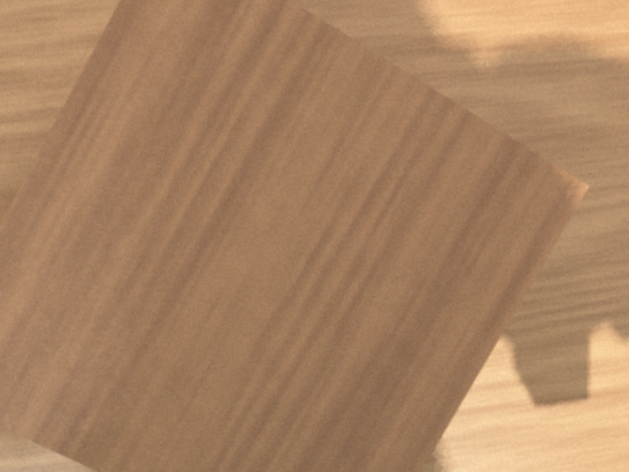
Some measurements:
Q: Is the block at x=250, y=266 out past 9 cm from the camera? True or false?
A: false
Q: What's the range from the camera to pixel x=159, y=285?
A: 6.2 cm
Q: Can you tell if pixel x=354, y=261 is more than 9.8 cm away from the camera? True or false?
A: false
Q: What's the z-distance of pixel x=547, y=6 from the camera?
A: 10.9 cm
